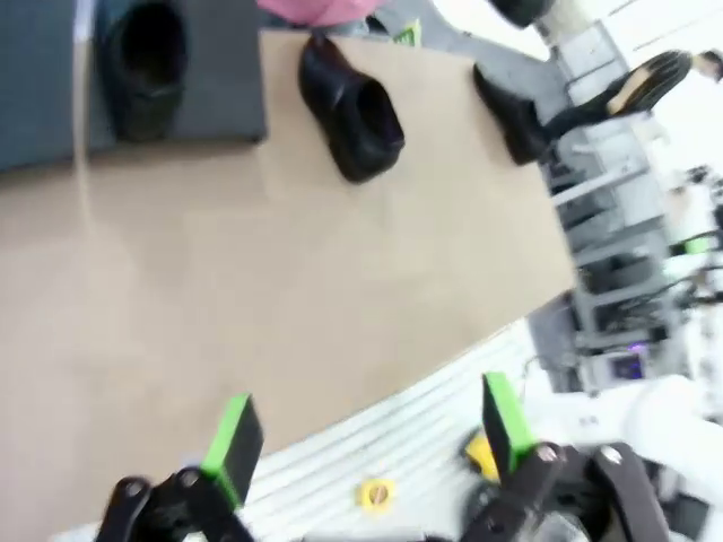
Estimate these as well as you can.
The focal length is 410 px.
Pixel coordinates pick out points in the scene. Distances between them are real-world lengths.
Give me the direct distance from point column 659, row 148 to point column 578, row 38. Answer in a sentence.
The vector from point column 659, row 148 to point column 578, row 38 has a length of 2.493 meters.
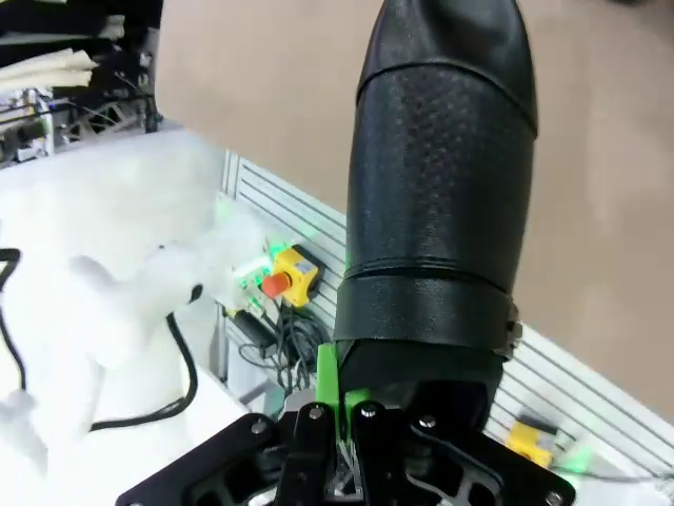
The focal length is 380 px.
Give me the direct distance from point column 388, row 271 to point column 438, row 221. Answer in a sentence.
The vector from point column 388, row 271 to point column 438, row 221 has a length of 0.023 meters.
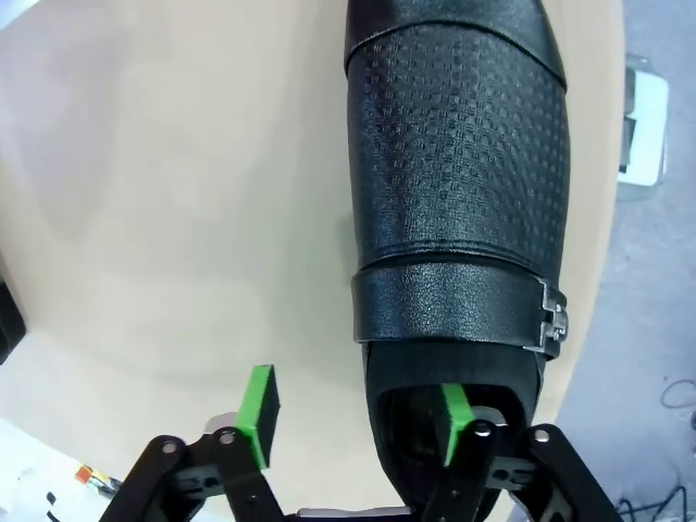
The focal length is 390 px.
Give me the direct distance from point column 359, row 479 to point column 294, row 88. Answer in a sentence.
The vector from point column 359, row 479 to point column 294, row 88 has a length of 0.309 meters.
